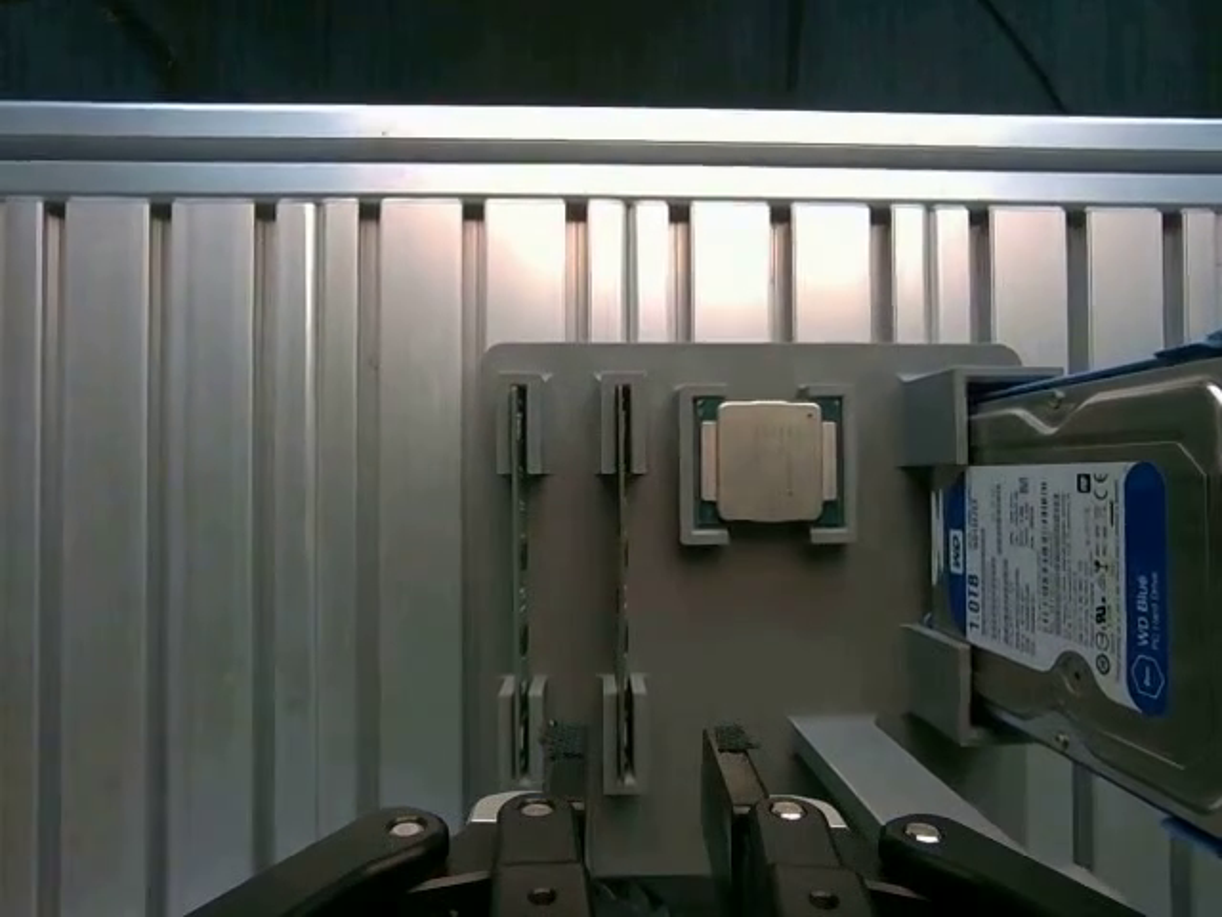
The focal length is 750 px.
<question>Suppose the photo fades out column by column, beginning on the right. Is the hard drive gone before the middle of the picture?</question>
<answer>yes</answer>
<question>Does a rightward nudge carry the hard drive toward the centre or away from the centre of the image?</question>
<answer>away from the centre</answer>
